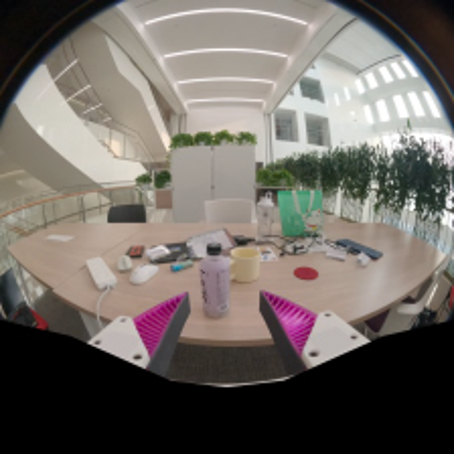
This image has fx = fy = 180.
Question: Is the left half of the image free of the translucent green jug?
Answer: Yes.

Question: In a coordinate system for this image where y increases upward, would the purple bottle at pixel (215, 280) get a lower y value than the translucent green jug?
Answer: Yes.

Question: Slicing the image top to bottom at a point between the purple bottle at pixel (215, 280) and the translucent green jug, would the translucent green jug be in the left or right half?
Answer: Right.

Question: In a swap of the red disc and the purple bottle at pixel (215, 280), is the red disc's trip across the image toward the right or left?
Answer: Left.

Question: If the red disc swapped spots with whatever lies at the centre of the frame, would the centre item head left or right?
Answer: Right.

